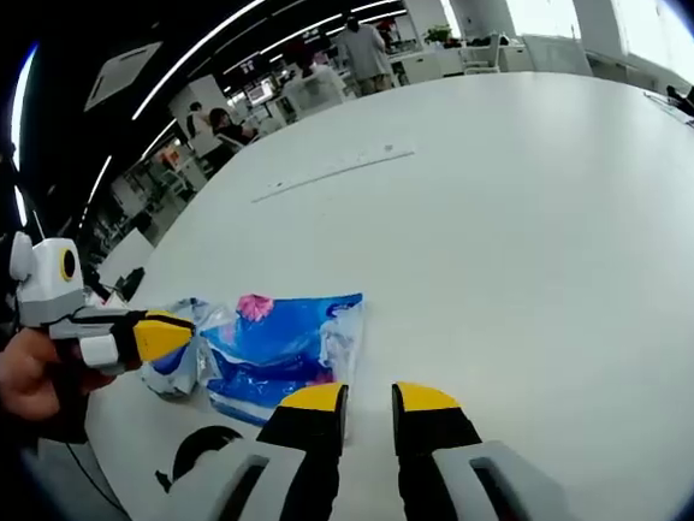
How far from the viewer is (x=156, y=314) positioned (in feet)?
0.563

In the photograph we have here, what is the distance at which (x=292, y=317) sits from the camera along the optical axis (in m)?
0.199

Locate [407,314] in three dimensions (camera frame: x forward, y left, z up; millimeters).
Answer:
(167, -41, -37)

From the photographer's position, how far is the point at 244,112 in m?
2.964

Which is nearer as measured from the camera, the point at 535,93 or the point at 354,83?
the point at 535,93

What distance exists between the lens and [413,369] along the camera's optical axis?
0.139 metres

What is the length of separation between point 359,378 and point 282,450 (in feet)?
0.338

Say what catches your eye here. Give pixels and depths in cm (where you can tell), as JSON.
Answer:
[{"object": "wipe pack", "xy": [170, 372], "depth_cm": 21.3}, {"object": "black cable coil", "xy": [200, 449]}, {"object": "packet", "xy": [284, 353], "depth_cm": 15.4}, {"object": "table", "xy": [505, 226], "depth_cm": 17.9}]

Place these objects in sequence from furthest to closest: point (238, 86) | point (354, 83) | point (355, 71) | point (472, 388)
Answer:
point (238, 86) → point (354, 83) → point (355, 71) → point (472, 388)

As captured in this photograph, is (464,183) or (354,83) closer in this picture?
(464,183)

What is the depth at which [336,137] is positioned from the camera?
1.657 feet

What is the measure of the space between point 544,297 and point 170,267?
580mm

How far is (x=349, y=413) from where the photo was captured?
13.5 cm

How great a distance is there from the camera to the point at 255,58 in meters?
2.419

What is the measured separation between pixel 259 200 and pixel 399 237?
11.94 inches

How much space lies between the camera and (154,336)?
143mm

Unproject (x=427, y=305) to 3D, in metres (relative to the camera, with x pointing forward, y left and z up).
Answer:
(0.165, -0.055, -0.030)

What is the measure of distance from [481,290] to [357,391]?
0.344ft
